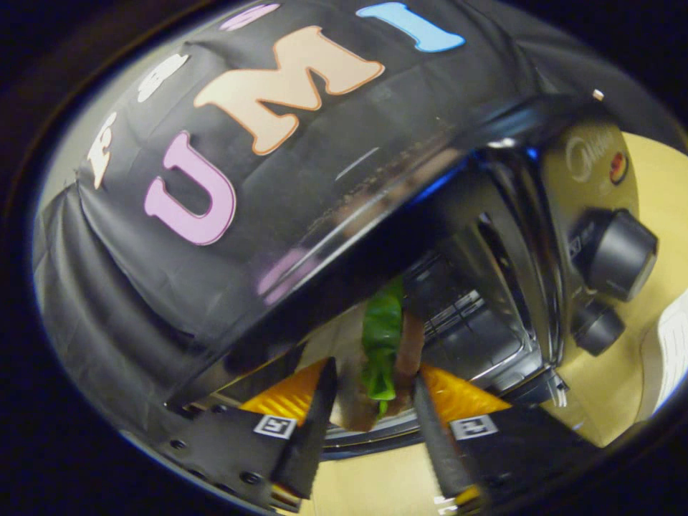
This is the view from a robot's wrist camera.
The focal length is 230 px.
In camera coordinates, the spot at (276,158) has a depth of 18.4 inches.
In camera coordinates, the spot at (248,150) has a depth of 17.8 inches.
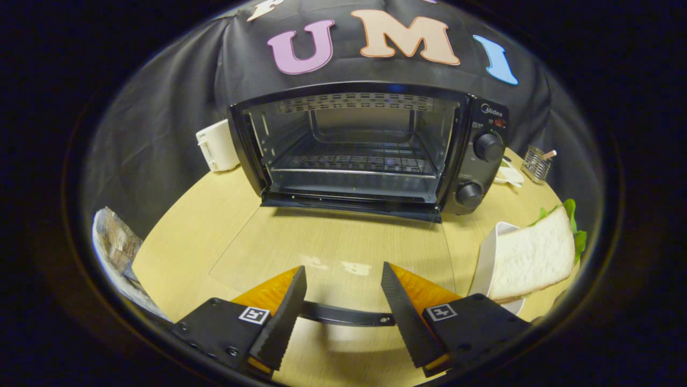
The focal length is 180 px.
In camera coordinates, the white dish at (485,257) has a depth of 6.2 inches.
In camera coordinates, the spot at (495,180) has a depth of 11.7 inches.
